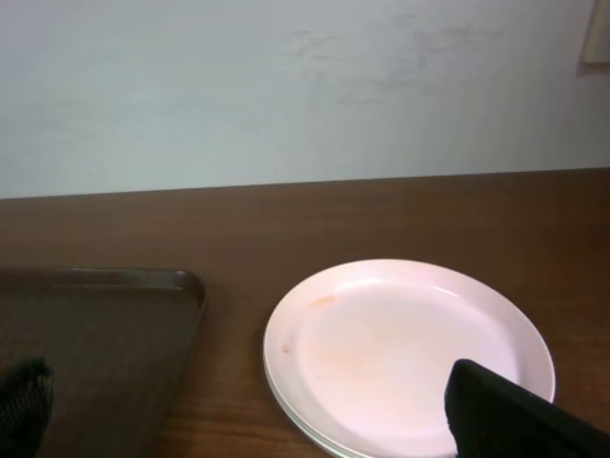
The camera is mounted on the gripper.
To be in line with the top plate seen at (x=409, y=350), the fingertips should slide 12 cm right.
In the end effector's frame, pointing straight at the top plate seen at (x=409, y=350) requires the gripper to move down.
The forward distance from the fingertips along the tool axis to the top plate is 17 cm.
